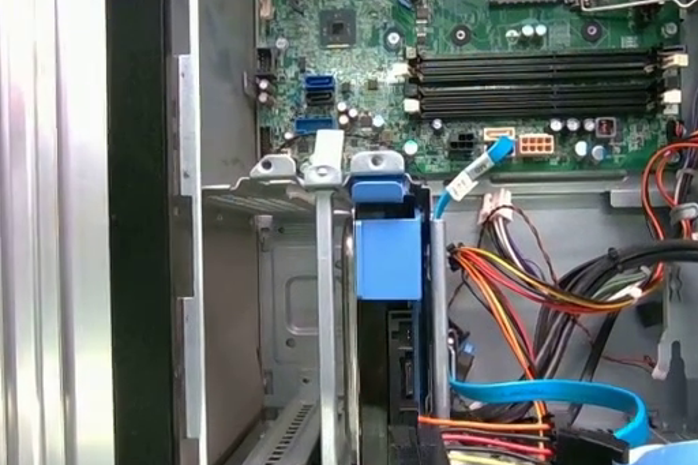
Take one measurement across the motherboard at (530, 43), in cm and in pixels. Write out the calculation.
Actual size ≈ 24.5 cm
Edges: (258, 43), (678, 43)
Size in the image = 678 − 258 = 420 px
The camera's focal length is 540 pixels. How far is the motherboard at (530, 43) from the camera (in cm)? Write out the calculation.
Depth = focal length × actual size / size in the image = 540 × 24.5 / 420 = 31.5 cm
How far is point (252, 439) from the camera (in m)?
0.272
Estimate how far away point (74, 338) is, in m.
0.349
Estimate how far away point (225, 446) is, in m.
0.240
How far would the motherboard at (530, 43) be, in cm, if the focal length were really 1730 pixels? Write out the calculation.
Depth = focal length × actual size / size in the image = 1730 × 24.5 / 420 = 100.9 cm
